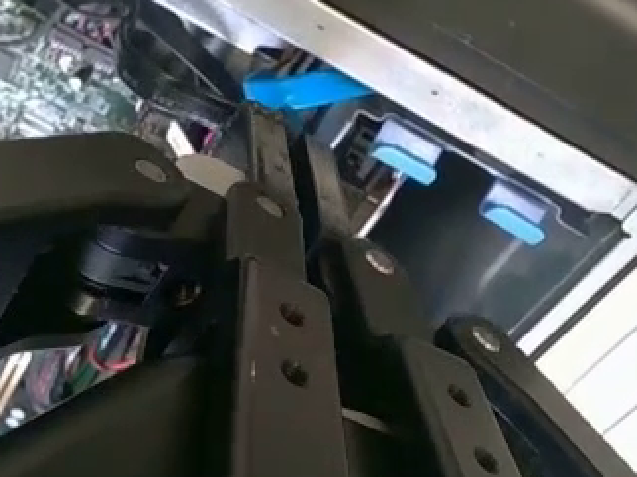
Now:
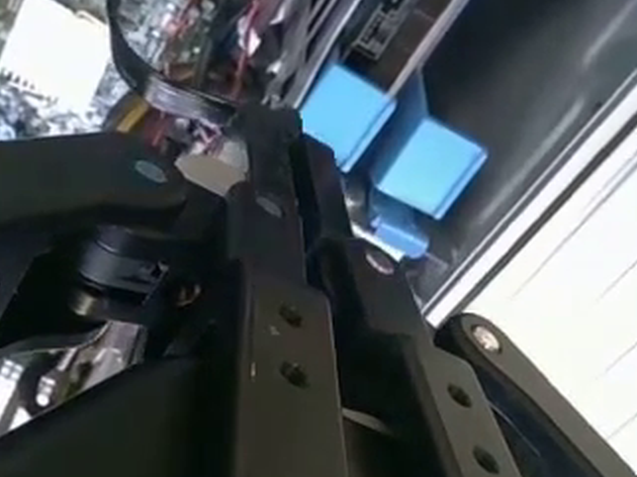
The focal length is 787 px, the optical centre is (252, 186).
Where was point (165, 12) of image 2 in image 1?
hidden
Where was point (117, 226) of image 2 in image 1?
on the gripper
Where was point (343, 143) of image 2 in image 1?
hidden
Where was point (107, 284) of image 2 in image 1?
on the gripper
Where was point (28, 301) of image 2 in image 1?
on the gripper
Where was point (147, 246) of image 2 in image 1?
on the gripper
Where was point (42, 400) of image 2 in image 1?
out of view
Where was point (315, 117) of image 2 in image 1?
hidden
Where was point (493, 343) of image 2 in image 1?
on the gripper
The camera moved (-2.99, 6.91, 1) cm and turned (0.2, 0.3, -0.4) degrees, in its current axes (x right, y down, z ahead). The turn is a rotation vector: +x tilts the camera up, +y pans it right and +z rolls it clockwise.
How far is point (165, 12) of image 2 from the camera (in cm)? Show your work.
In image 1: hidden, so can't triangulate
Depth ≈ 35.2 cm
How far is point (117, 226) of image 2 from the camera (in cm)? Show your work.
In image 1: it moves with the camera, so can't triangulate
Depth ≈ 10.6 cm
